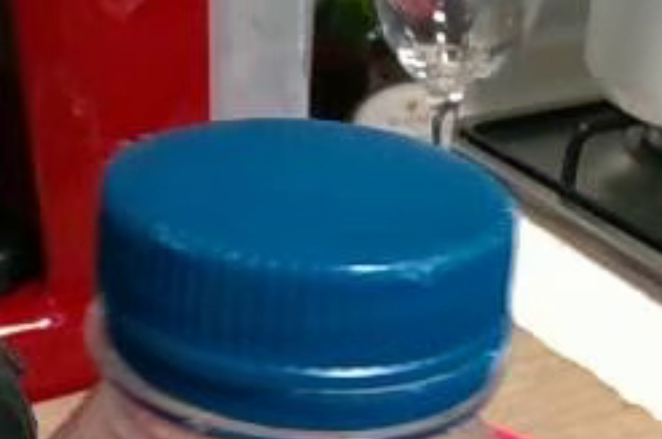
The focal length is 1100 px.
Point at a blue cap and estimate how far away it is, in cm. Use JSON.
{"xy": [304, 277], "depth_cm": 7.1}
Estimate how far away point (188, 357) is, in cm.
7.6
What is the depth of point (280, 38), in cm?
41.5
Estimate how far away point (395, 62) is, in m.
0.542
